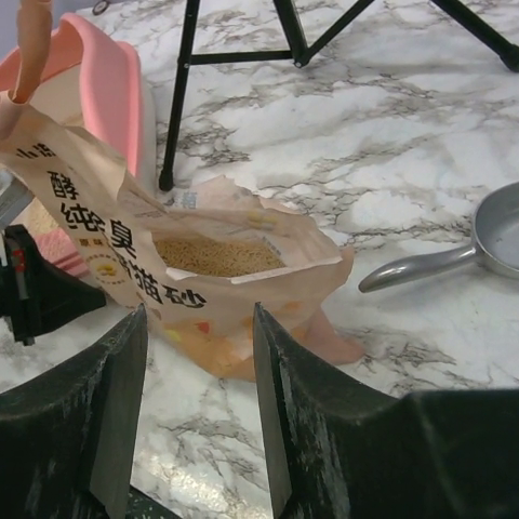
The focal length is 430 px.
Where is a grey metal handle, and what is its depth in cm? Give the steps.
Position in the image: (414, 267)
Edge pixels: (361, 281), (475, 252)
Span in the image = sqrt((475 - 361)^2 + (281 - 252)^2) = 118 px
Physical span ≈ 9.2 cm
Depth = focal length * physical span / span in the image = 430 * 9.2 / 118 = 33.5 cm
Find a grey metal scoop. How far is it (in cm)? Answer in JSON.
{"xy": [515, 233], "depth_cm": 35.7}
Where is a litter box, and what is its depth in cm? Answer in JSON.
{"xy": [92, 89], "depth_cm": 46.9}
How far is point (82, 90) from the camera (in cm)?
46.8
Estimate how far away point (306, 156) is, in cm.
48.1
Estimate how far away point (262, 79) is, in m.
0.562
